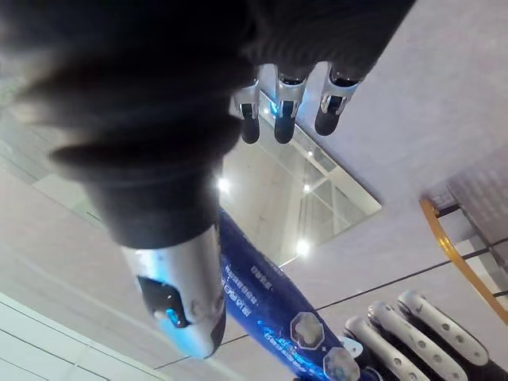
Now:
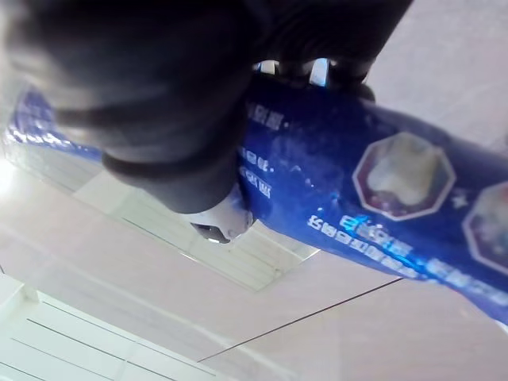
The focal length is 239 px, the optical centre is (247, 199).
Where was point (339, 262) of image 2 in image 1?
[299, 277]
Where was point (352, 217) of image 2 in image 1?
moved
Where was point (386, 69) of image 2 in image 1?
[352, 112]
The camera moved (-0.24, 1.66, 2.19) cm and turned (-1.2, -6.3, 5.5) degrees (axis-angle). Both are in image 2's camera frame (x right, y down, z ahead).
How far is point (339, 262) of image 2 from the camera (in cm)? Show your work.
In image 1: (299, 277)
Lens distortion: small
Without the rotation = (299, 277) rotated by (1.2, 6.3, -5.5) degrees = (334, 267)
Parallax in x = 334 - 339 = -5 px, too small to triangulate
Depth by eye: about 47.8 cm
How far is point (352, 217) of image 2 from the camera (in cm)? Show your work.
In image 1: it moved, so can't triangulate
Depth by eye: about 7.7 cm
